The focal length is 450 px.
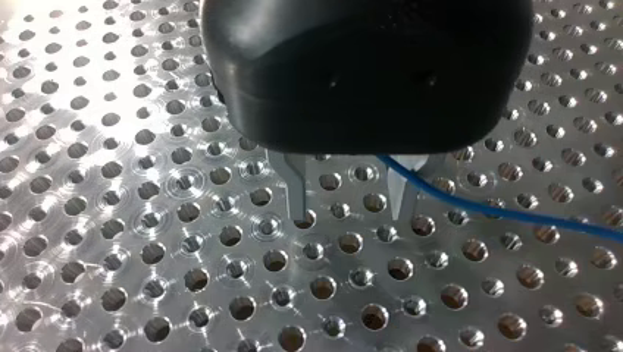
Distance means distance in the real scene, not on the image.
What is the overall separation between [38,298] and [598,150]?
0.739ft

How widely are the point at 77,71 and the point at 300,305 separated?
161 mm

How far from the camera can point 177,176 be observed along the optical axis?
0.602 feet

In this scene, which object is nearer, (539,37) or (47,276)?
(47,276)

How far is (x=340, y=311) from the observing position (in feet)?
0.50

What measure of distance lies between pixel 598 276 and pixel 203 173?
153 mm

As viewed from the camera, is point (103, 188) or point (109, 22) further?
point (109, 22)

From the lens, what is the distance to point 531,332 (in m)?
0.15

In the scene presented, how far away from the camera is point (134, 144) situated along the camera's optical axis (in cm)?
19.3

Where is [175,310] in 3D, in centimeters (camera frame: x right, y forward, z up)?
(-4.8, 15.4, -4.1)

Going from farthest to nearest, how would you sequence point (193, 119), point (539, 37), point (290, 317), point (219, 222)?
point (539, 37) > point (193, 119) > point (219, 222) > point (290, 317)

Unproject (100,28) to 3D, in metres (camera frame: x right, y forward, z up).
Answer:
(-0.113, 0.234, 0.084)

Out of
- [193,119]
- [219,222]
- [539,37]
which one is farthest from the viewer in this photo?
[539,37]

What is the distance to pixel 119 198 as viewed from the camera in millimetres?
179

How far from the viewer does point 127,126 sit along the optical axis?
0.20 m

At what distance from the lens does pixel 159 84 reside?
0.696 feet

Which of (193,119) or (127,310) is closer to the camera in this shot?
(127,310)

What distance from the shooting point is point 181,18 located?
0.24 meters

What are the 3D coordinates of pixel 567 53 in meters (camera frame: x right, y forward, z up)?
(0.122, 0.218, 0.066)

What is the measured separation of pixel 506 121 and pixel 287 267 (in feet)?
0.38

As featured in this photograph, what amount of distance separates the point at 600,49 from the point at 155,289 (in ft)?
0.75

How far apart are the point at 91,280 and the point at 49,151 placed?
0.07m

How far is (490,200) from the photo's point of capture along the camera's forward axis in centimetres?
17.4
